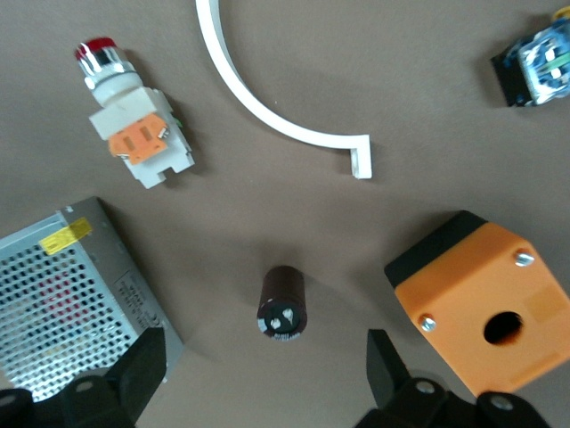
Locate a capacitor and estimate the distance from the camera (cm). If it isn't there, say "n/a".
(282,303), 19.9 centimeters
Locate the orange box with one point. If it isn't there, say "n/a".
(486,312)
